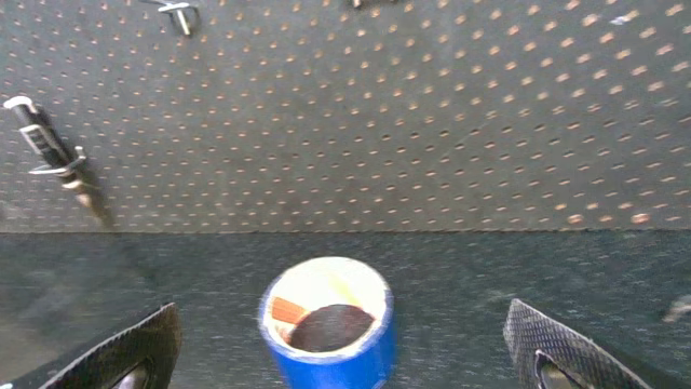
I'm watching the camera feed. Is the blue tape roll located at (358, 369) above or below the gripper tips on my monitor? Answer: below
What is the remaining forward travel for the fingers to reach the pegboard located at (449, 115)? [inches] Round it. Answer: 9 inches
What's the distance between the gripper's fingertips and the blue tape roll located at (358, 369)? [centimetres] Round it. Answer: 14 centimetres
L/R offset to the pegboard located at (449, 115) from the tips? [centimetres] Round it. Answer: 9 centimetres to the right
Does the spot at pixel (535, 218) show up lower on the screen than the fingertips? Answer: no
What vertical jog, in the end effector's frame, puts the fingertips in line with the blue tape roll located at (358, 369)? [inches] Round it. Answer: 5 inches down
